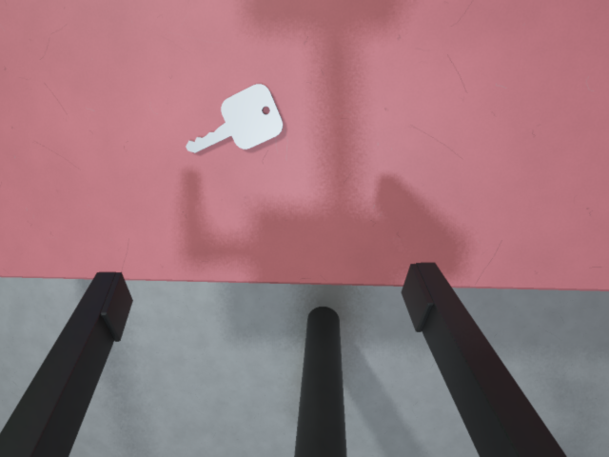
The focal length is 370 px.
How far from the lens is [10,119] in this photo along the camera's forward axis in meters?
0.188

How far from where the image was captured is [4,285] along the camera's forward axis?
3.606ft

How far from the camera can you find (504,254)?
19.5 cm

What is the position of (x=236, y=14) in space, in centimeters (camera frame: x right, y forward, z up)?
(-3.1, 16.8, 9.8)

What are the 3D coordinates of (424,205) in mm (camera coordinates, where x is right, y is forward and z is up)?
(59, 190, 11)

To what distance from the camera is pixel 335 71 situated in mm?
173

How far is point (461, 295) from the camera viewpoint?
40.00 inches

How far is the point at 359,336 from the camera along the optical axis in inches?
42.22

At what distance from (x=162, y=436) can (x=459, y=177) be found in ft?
4.618

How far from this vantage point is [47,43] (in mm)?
175

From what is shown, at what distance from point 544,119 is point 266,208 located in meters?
0.132

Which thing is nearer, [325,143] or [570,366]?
[325,143]

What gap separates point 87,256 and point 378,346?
0.982 meters

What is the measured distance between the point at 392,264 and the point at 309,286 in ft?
2.778

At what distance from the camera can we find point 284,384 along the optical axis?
1.139 m
